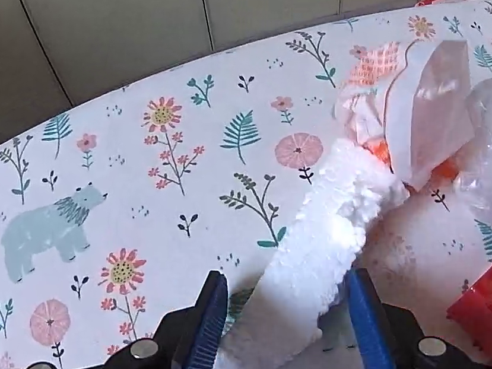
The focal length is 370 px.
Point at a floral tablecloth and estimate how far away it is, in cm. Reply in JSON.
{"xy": [86, 171], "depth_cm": 16.2}
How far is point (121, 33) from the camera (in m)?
0.73
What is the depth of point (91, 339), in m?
0.12
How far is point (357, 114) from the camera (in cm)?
12.5
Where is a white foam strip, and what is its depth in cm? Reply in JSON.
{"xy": [305, 278], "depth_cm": 12.1}
